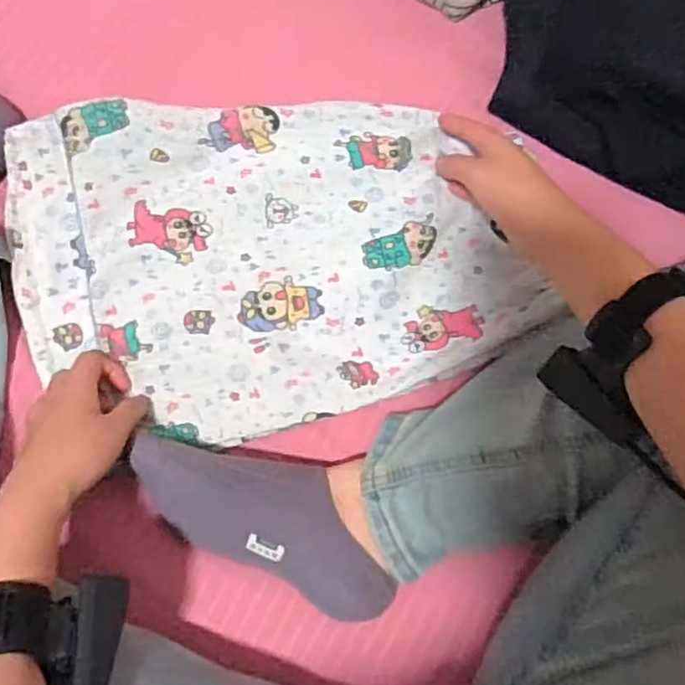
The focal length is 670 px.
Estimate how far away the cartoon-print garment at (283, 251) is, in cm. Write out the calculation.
Opposite edges: (14, 297), (560, 297)
Real span ≈ 43.5 cm
Span in pixels = 560 - 14 = 546 px
Depth = focal length * real span / span in pixels = 670 * 43.5 / 546 = 53.4 cm
